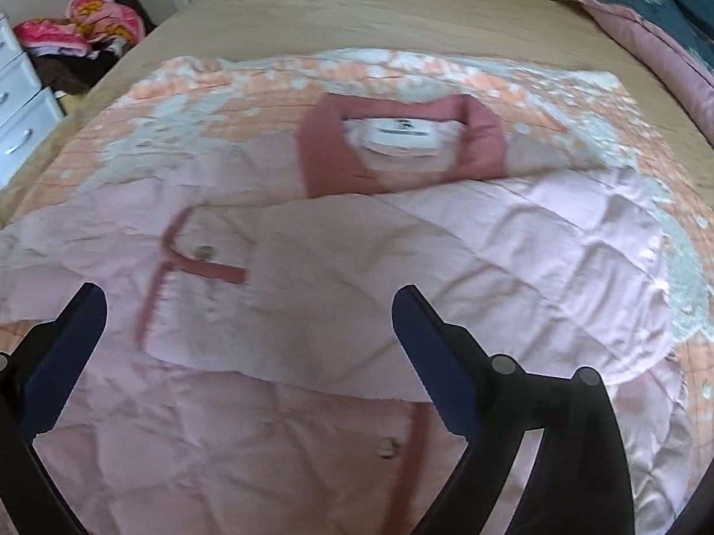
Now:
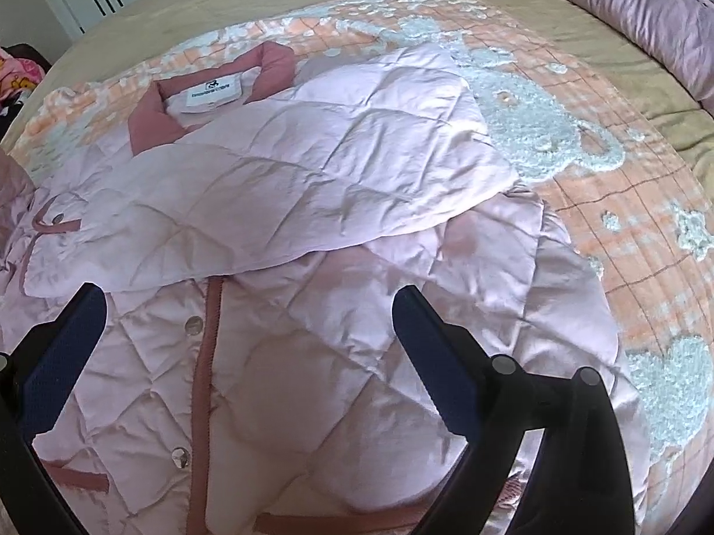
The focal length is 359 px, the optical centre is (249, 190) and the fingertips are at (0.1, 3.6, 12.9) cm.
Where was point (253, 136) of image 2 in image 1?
[487, 233]
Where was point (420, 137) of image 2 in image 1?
[635, 291]
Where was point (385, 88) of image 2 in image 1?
[613, 221]
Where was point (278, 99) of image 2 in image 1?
[509, 190]
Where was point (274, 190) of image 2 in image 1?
[515, 316]
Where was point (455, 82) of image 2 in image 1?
[658, 232]
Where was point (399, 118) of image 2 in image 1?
[624, 264]
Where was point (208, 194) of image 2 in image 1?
[445, 299]
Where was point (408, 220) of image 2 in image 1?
[613, 377]
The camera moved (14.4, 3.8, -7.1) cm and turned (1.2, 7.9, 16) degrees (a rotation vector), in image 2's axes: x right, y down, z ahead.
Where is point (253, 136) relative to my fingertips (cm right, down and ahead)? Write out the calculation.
Match in image 1: (487, 233)
Lens distortion: too large to triangulate
Estimated depth ≈ 31.2 cm
Right of the camera = (x - centre x) × depth / focal length = (253 - 249) × 31.2 / 359 = 0.3 cm
Down from the camera = (y - centre y) × depth / focal length = (136 - 190) × 31.2 / 359 = -4.7 cm
From the fingertips = (right, down, depth) - fingertips = (0.3, -4.7, 31.2) - (0.1, 3.6, 12.9) = (0.2, -8.3, 18.3) cm
Is that point where the fingertips would close? no
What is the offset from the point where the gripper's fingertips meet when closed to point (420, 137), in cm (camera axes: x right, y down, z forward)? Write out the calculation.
Match in image 1: (635, 291)
Lens distortion: too large to triangulate
Estimated depth ≈ 24.0 cm
Right of the camera ≈ 12.6 cm
Down from the camera ≈ -3.8 cm
From the fingertips = (right, down, depth) - fingertips = (12.6, -3.8, 24.0) - (0.1, 3.6, 12.9) = (12.5, -7.4, 11.1) cm
Is that point where the fingertips would close? no
